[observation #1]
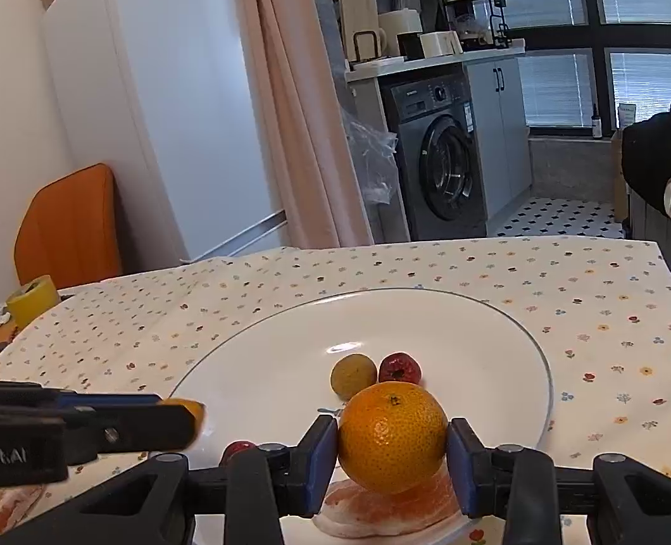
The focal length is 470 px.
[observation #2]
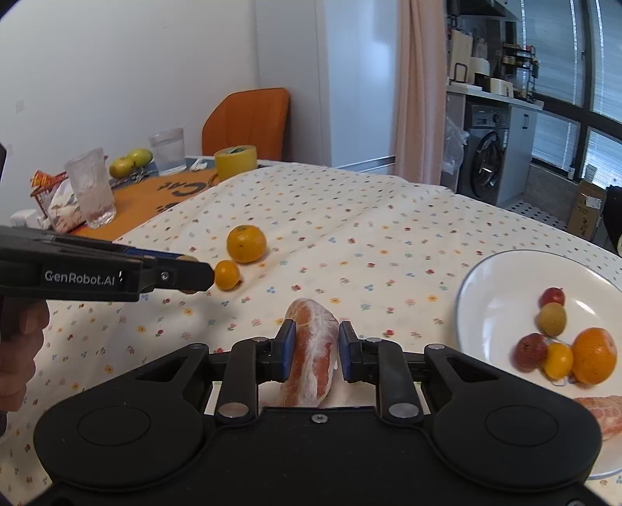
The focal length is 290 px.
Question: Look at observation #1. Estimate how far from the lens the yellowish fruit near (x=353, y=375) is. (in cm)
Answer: 26.3 centimeters.

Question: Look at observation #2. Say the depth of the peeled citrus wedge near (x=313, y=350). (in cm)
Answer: 12.5 centimeters.

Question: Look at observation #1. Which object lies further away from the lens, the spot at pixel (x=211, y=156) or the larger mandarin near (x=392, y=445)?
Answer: The spot at pixel (x=211, y=156).

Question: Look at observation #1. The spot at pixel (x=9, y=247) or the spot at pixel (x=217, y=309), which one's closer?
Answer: The spot at pixel (x=217, y=309).

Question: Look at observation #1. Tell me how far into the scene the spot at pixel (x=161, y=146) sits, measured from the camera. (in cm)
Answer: 100.8 centimeters.

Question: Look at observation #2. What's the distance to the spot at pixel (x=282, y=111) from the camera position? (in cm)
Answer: 96.7 centimeters.

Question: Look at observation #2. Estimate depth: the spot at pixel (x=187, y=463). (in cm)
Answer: 3.8 centimeters.

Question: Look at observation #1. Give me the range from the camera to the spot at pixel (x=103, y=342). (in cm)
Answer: 44.9 centimeters.

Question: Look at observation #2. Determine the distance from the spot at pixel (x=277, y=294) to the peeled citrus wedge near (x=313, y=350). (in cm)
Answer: 12.3 centimeters.

